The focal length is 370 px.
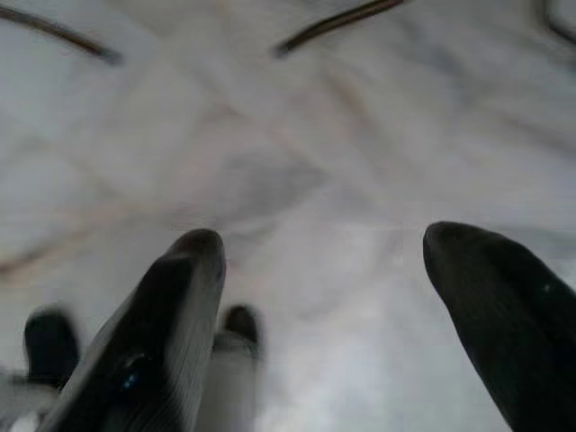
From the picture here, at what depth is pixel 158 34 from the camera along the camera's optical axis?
71.5 cm

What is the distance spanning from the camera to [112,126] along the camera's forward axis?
0.69 m

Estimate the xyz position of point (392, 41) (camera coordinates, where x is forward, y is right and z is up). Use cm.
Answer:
(72.7, 20.7, 34.5)

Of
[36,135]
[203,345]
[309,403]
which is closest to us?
[203,345]

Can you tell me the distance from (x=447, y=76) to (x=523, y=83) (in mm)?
157

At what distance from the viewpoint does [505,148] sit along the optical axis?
28.18 inches

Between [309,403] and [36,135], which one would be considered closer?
[309,403]

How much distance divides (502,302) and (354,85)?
2.311 feet

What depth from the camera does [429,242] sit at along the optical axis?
3.85 inches

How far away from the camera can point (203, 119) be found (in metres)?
0.69

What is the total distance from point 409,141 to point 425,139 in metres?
0.03

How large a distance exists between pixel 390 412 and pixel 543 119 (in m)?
0.63

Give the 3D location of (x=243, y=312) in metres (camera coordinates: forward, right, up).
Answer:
(0.567, -0.073, -0.156)

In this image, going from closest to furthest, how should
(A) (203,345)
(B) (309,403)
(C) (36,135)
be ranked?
1. (A) (203,345)
2. (B) (309,403)
3. (C) (36,135)

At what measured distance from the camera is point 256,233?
2.012ft

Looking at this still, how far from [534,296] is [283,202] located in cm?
58.1

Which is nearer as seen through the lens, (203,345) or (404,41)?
(203,345)

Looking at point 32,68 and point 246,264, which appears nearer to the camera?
point 246,264

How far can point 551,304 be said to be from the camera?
0.06 m

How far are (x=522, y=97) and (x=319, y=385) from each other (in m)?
0.68

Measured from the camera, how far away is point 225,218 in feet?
2.05

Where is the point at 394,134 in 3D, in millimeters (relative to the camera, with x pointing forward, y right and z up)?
(704, 203, 152)

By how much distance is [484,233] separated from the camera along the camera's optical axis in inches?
3.24
